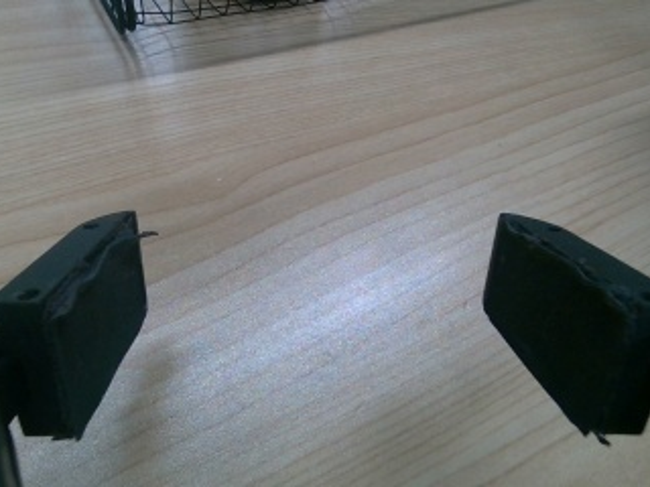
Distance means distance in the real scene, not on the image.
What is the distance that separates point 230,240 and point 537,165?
13.5 cm

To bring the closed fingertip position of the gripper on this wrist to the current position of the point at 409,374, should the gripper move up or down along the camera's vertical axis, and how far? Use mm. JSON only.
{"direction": "down", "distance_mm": 36}

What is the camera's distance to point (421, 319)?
5.56 inches

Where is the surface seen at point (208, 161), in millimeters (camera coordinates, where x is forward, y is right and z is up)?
(160, -43, 30)

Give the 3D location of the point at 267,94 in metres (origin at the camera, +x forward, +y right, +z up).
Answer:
(0.186, -0.025, 0.064)

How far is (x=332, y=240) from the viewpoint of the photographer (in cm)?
15.1

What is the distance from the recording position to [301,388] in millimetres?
121

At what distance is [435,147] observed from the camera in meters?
0.188

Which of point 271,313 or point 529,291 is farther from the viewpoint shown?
point 271,313

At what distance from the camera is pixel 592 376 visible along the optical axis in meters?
0.076

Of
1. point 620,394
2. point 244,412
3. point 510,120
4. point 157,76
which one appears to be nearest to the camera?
point 620,394

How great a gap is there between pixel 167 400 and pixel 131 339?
2.8cm

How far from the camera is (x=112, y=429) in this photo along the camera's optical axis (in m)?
0.106

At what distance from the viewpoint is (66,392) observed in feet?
0.220

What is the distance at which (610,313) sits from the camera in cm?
7.2

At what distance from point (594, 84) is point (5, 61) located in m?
0.279

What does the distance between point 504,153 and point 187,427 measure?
0.165 m

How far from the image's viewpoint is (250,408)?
0.115 meters

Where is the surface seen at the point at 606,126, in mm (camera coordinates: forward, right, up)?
(221, 133, 56)

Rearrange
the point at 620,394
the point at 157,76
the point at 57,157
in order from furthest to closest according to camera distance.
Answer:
the point at 157,76
the point at 57,157
the point at 620,394

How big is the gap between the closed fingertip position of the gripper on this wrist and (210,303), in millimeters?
42

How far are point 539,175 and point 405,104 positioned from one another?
6.4cm

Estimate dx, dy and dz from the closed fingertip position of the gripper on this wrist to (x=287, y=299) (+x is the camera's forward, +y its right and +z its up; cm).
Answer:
(2.4, -1.2, -1.5)

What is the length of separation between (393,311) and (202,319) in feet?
0.193

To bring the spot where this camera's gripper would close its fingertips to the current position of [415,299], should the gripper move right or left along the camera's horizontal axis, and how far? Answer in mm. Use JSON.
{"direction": "right", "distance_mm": 28}

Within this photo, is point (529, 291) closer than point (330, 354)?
Yes

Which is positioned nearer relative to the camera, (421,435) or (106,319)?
(106,319)
